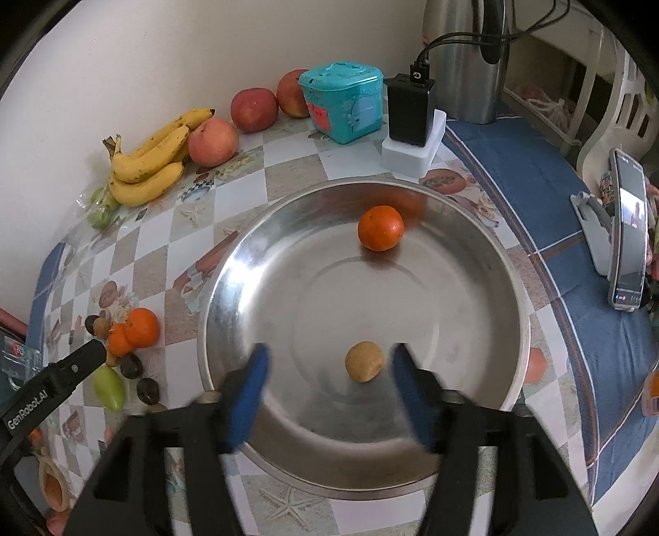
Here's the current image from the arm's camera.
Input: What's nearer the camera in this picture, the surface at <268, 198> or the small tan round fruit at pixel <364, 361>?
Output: the small tan round fruit at pixel <364, 361>
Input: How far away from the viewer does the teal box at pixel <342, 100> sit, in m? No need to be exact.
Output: around 0.21 metres
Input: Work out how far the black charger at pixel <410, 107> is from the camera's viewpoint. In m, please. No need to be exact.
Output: around 0.17 metres
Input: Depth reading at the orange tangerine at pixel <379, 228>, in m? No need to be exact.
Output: around 0.18 metres
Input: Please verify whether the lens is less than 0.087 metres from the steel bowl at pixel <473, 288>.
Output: no
